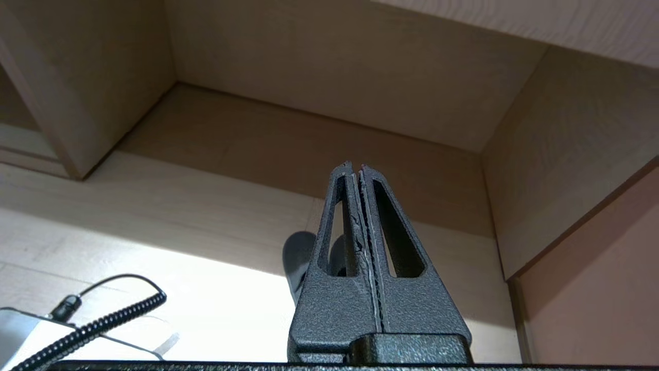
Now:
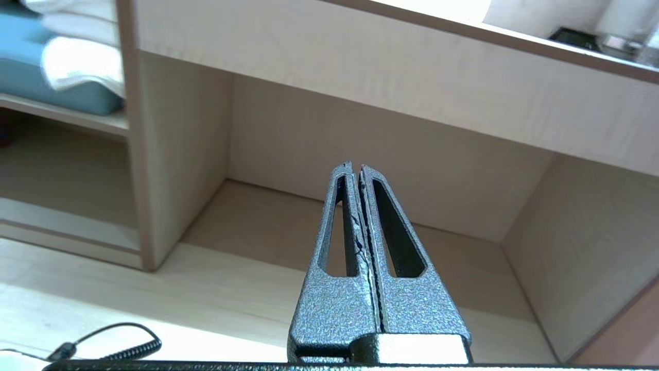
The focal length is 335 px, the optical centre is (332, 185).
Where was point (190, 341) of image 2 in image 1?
[110, 248]
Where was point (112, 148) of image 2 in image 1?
hidden
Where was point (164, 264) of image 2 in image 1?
[94, 173]
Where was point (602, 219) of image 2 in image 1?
[581, 124]
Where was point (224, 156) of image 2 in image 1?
[164, 55]
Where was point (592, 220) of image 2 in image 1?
[570, 125]
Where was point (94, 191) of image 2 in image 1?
[18, 96]
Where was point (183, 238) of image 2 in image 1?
[118, 146]
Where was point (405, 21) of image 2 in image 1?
out of view
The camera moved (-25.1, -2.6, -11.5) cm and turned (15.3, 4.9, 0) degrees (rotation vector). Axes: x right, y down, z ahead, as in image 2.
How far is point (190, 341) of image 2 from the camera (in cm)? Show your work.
In image 1: (110, 248)
Lens distortion: small
Corrected for the turn = (110, 248) rotated by (-15.3, -4.9, 0) degrees = (41, 356)
Parallax in x = 41 − 190 = -149 px
Pixels from centre = 41 − 332 = -291 px
Depth = (focal length × move right − pixels from centre × move ahead) / parallax = (335 × (-25.1) − (-291) × (-11.5)) / (-149) = (-8408.5 − 3346.5) / (-149) = -11755 / (-149) = 78.9 cm
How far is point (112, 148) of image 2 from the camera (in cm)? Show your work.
In image 1: hidden, so can't triangulate
Estimated depth ≈ 122.5 cm
